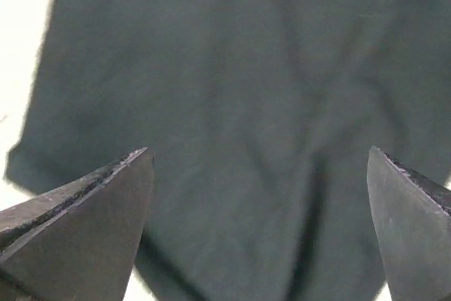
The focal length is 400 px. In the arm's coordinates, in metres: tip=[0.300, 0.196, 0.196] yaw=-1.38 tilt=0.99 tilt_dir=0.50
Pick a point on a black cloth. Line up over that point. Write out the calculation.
Black cloth: pixel (258, 24)
Spot straight below the gripper: (365, 142)
Error right in the image ≈ -0.091 m
Error up in the image ≈ 0.101 m
Image right, in the arm's axes = (cos(yaw), sin(yaw)) = (cos(-1.38), sin(-1.38)) = (0.190, -0.982)
Image up, in the arm's axes = (-sin(yaw), cos(yaw)) = (0.982, 0.190)
Move = error right * image right + error up * image up = -0.091 * (0.190, -0.982) + 0.101 * (0.982, 0.190) = (0.082, 0.109) m
Goal = tip + move = (0.300, 0.196) + (0.082, 0.109) = (0.382, 0.305) m
Length of the move = sqrt(0.082^2 + 0.109^2) = 0.136 m
Lined up before the move (within 0.02 m)? 0.136 >= 0.02, so no
